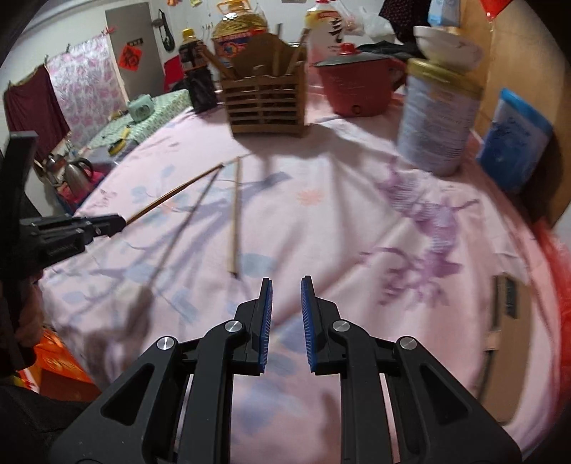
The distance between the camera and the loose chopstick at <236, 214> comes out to 26.8 centimetres.
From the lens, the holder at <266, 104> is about 34.0 centimetres away.
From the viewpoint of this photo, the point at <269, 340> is 17.0 centimetres away.
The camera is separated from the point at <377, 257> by 21.3 centimetres.
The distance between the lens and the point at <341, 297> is 19.1 centimetres.
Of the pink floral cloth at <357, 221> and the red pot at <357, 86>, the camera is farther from the red pot.
